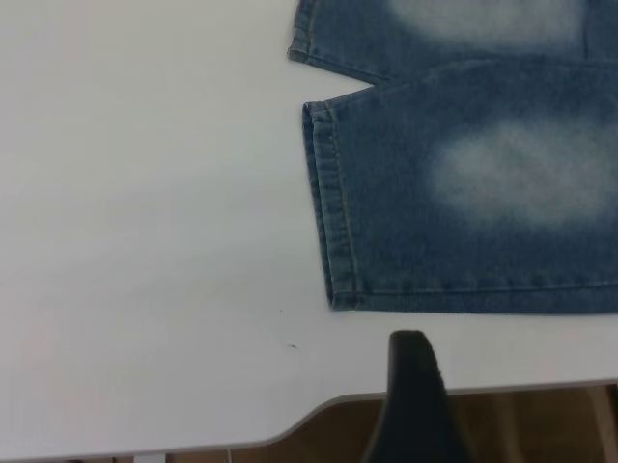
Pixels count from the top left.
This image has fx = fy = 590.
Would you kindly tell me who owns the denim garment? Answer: I'm afraid I can't tell who owns it from the photo.
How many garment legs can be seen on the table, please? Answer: Two
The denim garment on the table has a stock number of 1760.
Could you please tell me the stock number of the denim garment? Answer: The stock number of the denim garment is 1760.
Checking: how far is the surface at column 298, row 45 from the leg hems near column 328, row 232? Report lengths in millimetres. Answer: 151
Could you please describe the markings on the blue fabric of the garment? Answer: Pale, faded patches
